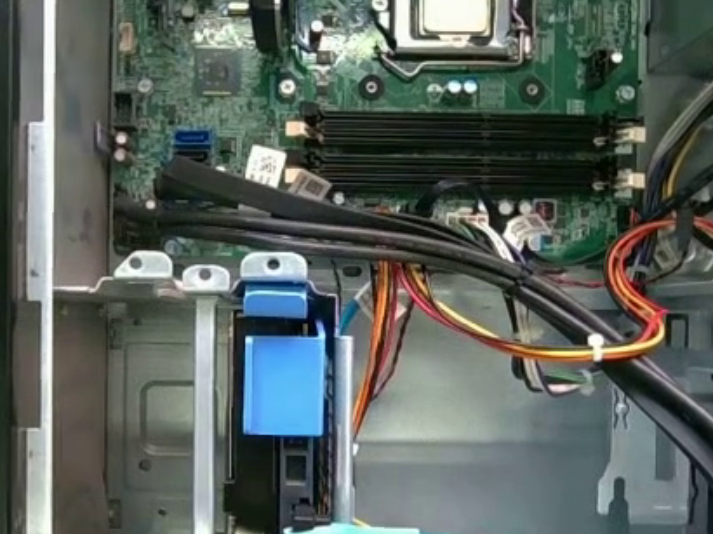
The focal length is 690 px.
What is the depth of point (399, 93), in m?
0.319
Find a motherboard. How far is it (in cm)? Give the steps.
Pixel: (390, 53)
Edges: (113, 80), (637, 80)
Span in the image = 637 − 113 = 524 px
Actual span ≈ 24.4 cm
Depth = focal length × actual span ÷ span in the image = 690 × 24.4 ÷ 524 = 32.1 cm
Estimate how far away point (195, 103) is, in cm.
31.9
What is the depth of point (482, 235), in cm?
28.6
